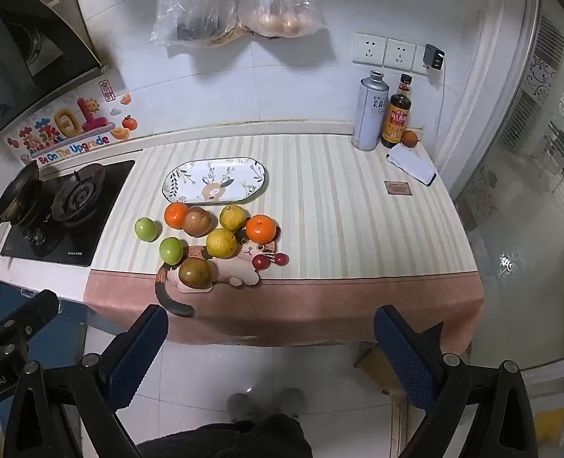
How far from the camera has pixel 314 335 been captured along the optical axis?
1.648 feet

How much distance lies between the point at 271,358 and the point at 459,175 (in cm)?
112.1

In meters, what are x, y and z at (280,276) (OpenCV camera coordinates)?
(-0.003, 0.096, 0.492)

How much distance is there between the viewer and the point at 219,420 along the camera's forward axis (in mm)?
901

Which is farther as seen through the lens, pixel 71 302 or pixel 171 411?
pixel 171 411

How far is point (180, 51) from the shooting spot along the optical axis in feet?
1.631

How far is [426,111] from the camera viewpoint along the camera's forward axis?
2.109 ft

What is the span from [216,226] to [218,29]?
466 millimetres

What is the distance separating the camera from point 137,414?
87.3 cm

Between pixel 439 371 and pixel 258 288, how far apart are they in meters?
0.436

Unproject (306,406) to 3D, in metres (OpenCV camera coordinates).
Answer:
(0.125, 0.832, 0.945)

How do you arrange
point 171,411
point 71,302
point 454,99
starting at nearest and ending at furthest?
1. point 71,302
2. point 454,99
3. point 171,411

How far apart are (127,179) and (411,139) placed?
2.993ft

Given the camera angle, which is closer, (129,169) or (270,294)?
(270,294)

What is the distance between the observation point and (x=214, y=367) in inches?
41.60

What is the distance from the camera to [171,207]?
53.6 cm

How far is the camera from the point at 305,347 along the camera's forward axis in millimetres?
1115

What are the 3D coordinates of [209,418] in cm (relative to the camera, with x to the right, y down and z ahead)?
(-33.8, 91.5, 90.4)

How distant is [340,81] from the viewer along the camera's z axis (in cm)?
59.7

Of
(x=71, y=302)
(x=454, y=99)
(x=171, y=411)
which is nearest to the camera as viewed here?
(x=71, y=302)

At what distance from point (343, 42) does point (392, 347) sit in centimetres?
67.4

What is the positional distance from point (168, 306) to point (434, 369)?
49.9cm

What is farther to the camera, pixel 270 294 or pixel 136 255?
pixel 136 255
